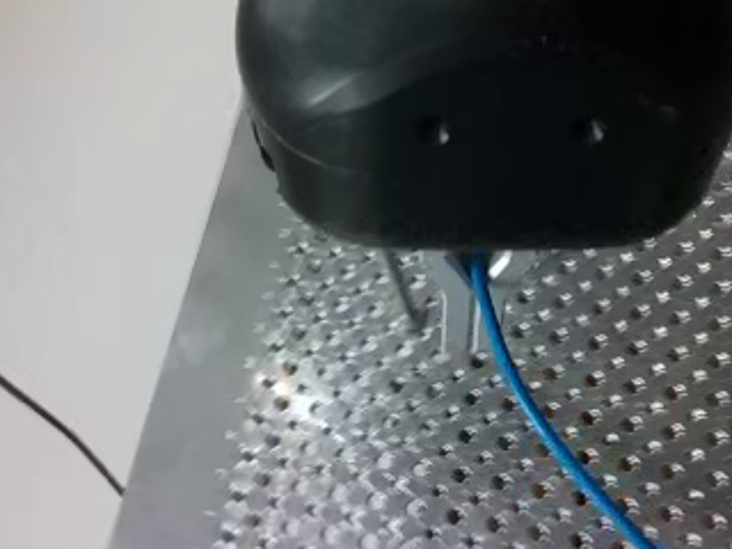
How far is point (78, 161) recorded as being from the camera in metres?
0.46

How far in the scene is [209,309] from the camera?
0.40 m

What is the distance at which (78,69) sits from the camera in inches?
19.00

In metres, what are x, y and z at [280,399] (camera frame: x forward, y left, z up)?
(0.375, 0.046, -0.067)

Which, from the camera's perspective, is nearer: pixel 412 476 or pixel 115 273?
pixel 412 476

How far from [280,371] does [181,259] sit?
95mm

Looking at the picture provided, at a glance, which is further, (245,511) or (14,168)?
(14,168)

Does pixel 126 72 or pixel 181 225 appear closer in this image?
pixel 181 225

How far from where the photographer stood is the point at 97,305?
0.42m

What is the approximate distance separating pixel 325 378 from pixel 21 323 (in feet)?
0.61

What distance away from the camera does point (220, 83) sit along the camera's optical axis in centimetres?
46.5

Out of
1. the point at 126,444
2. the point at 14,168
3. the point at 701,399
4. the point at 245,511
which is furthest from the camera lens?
the point at 14,168

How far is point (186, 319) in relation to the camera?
0.40 metres

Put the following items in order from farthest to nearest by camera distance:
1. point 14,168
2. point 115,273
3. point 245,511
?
point 14,168
point 115,273
point 245,511

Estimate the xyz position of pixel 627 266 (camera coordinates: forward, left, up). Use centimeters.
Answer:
(36.5, -14.1, 0.4)

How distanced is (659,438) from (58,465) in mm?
314

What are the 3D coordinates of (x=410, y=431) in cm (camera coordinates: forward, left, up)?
(35.5, -2.3, -8.1)

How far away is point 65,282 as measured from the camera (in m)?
0.42

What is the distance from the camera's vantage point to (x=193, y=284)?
1.336ft

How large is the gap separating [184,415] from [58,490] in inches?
3.00

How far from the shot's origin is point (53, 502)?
1.240ft

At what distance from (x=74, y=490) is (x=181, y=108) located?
23.9 cm

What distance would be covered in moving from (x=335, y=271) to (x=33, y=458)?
0.628 ft
